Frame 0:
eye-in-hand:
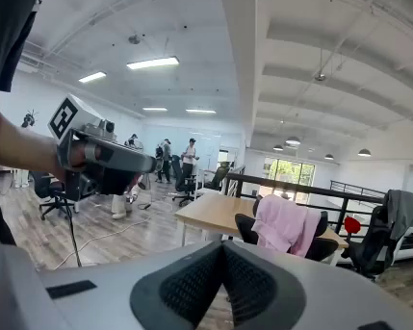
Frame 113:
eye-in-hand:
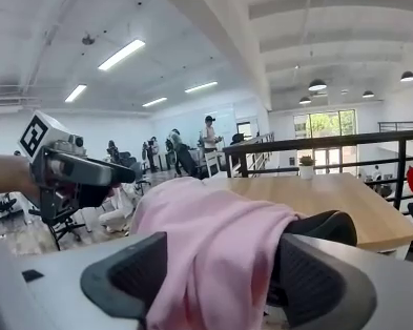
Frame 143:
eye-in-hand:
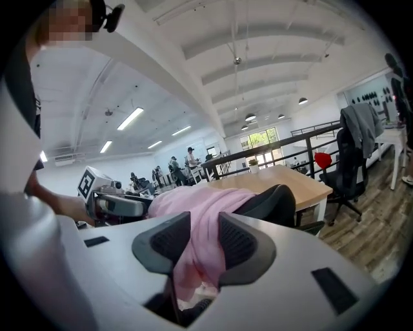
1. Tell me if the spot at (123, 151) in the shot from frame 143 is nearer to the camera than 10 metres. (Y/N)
Y
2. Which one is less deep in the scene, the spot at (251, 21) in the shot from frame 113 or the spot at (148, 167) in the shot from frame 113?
The spot at (251, 21) in the shot from frame 113
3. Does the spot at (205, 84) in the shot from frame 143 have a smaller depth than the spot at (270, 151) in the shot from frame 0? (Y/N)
Y
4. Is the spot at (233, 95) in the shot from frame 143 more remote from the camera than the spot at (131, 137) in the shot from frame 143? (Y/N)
N
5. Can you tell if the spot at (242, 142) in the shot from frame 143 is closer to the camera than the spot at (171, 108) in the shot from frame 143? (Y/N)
N
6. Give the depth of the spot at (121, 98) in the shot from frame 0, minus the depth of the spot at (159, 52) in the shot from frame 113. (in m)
1.73 metres
